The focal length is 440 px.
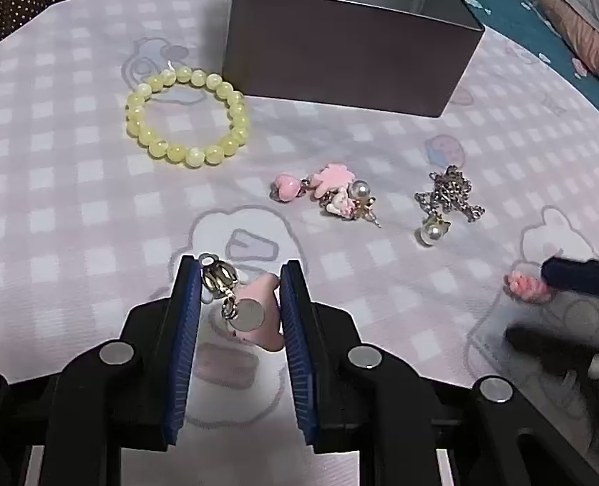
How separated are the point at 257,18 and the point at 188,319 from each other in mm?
159

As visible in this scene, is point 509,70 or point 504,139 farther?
point 509,70

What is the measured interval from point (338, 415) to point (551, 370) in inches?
6.56

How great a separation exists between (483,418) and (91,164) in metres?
0.19

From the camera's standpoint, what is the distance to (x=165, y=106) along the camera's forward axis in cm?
21.8

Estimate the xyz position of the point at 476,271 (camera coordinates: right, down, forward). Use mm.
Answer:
(89, 17, 209)

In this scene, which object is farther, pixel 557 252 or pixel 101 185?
pixel 557 252

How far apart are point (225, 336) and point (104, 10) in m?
0.24

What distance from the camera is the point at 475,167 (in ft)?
0.82

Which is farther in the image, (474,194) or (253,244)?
(474,194)

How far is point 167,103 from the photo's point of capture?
220 mm

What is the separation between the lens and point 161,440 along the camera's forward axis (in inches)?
2.80

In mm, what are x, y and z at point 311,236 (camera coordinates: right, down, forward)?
(5, -3, 197)

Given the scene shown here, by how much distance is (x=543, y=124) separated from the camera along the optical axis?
0.974ft

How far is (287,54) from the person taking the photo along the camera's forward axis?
215 millimetres

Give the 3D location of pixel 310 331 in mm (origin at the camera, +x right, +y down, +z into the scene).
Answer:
(3, 19, 94)

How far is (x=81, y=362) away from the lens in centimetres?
7.6

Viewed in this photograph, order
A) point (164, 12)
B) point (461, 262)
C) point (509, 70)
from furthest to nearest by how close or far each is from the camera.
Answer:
point (509, 70) > point (164, 12) > point (461, 262)

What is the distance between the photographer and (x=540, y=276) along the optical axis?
0.707 feet

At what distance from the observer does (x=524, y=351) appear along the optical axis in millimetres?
190

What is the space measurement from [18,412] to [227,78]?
20.5cm

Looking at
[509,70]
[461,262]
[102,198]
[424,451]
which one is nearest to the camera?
[424,451]

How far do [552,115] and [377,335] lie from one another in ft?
0.84
